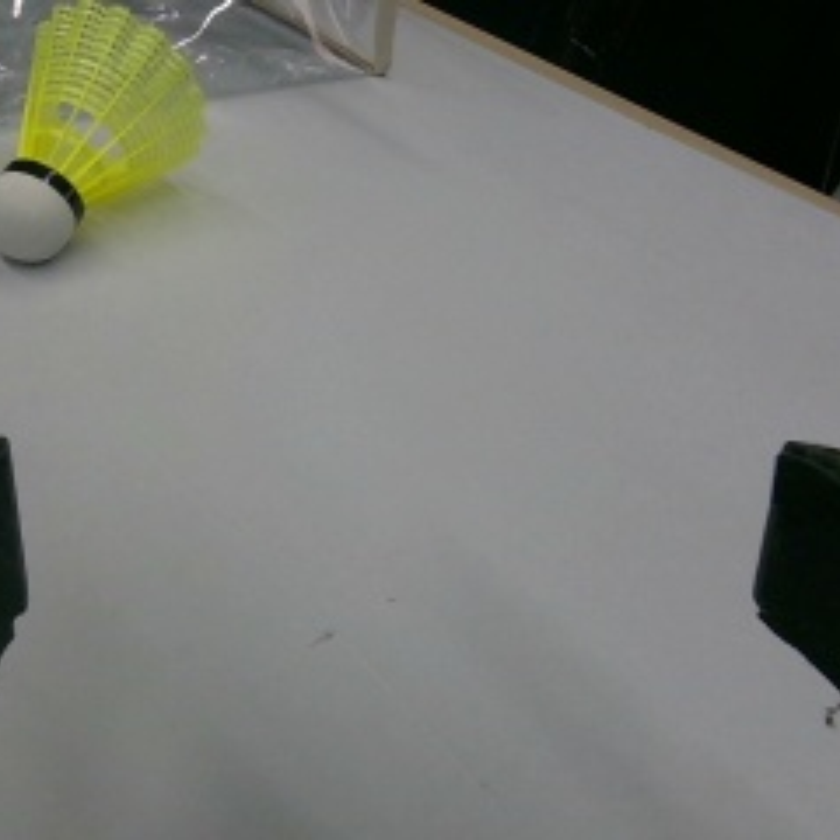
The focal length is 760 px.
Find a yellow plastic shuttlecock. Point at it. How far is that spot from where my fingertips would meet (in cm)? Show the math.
Where the fingertips would meet: at (384, 463), depth: about 11.2 cm
Yellow plastic shuttlecock: at (117, 103), depth: about 23.7 cm
Forward = object depth - fingertip depth = 23.7 - 11.2 = 12.5 cm
Right of the fingertips: about -7.4 cm
Down from the fingertips: about -10.5 cm
Distance = sqrt(forward^2 + right^2 + down^2) = sqrt(12.5^2 + (-7.4)^2 + (-10.5)^2) = 17.9 cm
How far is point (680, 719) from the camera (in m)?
0.16
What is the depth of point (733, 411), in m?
0.25
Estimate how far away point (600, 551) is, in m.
0.19
